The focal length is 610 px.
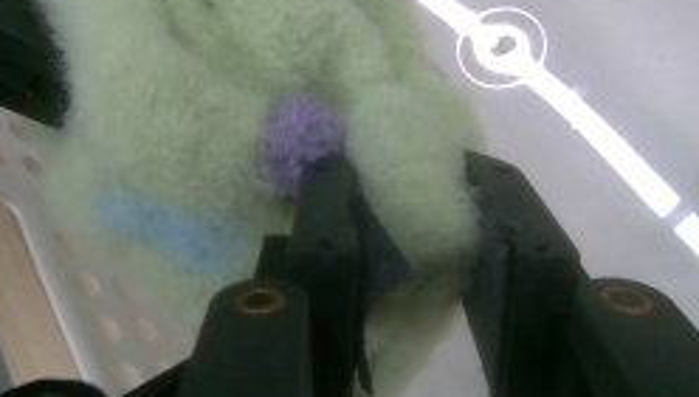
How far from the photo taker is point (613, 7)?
17.9 centimetres

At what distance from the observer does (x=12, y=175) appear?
0.595ft

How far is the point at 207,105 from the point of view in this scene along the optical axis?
85mm

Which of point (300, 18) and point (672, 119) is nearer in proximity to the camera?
point (300, 18)

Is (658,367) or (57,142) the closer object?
(658,367)

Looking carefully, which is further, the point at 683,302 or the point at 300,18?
the point at 683,302

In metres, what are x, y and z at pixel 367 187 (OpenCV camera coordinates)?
(0.003, -0.002, 0.085)

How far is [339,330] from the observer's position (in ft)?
0.235

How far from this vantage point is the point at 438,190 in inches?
3.28

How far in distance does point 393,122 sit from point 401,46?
17 mm

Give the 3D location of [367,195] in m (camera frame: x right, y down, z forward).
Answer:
(0.003, 0.000, 0.085)

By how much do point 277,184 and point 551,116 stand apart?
11.6cm

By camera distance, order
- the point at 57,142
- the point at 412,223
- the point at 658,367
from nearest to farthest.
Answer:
1. the point at 658,367
2. the point at 412,223
3. the point at 57,142

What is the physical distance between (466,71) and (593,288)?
0.129m

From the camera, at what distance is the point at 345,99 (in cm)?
8.9

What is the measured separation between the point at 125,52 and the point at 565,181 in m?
0.129

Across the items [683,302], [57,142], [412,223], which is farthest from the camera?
[683,302]

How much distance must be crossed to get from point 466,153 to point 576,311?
0.101ft

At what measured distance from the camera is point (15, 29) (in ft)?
0.311

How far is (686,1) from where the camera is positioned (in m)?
0.172

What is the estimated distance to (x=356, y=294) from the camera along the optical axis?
0.071m

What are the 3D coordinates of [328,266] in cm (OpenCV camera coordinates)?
(-0.2, 0.7, 6.9)
